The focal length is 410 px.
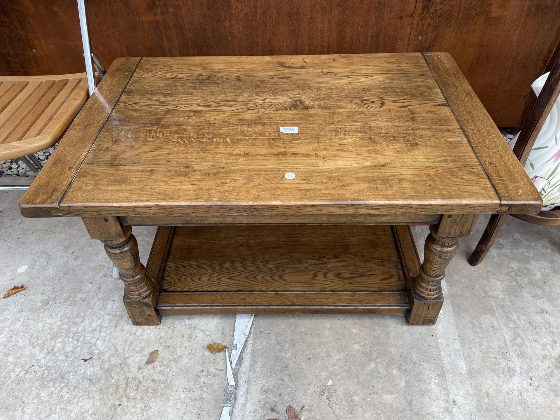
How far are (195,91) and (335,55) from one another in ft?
2.02

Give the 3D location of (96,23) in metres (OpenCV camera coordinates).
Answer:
(-0.89, -0.91, 1.99)

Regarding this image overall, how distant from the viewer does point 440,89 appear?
4.88 ft

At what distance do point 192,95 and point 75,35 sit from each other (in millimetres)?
1013

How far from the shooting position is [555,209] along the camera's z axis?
4.93 feet

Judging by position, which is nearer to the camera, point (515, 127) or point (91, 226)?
point (91, 226)

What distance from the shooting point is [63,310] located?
5.28ft

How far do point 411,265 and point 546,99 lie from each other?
72cm

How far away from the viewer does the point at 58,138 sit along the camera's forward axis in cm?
151

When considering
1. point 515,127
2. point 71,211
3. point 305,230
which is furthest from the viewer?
point 515,127

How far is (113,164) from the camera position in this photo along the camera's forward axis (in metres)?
1.20

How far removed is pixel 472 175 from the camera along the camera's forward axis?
114 cm

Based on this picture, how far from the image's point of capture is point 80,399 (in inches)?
53.0

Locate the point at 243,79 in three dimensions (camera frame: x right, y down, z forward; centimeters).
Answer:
(-14, -50, 158)

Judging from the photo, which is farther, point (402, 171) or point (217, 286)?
point (217, 286)

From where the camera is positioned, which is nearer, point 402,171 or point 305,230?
point 402,171

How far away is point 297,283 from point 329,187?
1.83 feet

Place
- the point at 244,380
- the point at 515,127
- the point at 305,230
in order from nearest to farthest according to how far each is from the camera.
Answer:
the point at 244,380 < the point at 305,230 < the point at 515,127

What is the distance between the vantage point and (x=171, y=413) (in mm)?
1309

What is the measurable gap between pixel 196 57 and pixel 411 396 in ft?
5.04

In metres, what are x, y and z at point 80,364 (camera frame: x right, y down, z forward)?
(-0.70, 0.54, 1.44)

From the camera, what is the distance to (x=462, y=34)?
1964mm

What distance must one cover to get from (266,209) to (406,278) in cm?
73
